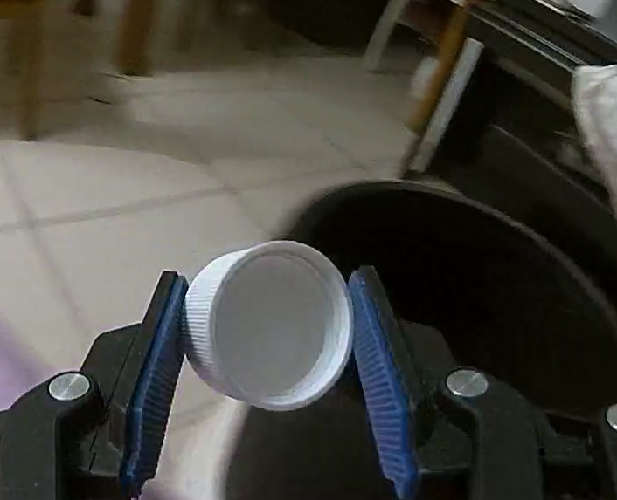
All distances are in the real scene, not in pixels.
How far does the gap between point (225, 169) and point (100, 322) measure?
2.667 ft

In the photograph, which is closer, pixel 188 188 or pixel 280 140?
pixel 188 188

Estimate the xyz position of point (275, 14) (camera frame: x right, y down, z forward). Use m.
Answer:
(-0.194, -1.460, 3.131)

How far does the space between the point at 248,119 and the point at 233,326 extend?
2110 mm

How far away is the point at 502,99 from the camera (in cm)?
198.7

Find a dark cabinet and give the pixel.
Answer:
[614,59]

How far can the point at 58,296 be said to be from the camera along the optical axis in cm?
114.4

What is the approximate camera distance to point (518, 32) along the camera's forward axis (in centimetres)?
163.2

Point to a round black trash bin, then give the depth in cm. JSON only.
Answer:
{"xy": [501, 270], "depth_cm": 45.1}

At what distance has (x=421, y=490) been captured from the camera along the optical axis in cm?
7.1

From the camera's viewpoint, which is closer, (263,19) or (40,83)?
(40,83)

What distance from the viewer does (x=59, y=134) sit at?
1.61 meters

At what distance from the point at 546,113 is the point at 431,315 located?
4.636 feet

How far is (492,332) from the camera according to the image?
1.533 ft

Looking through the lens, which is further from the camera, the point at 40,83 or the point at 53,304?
the point at 40,83

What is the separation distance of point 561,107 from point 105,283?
59.75 inches

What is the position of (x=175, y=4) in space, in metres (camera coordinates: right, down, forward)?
(-0.802, -1.468, 2.948)

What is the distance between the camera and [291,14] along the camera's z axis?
10.112ft

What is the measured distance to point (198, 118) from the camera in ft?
6.61

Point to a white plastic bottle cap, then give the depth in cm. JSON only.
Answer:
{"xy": [269, 326], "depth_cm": 12.1}
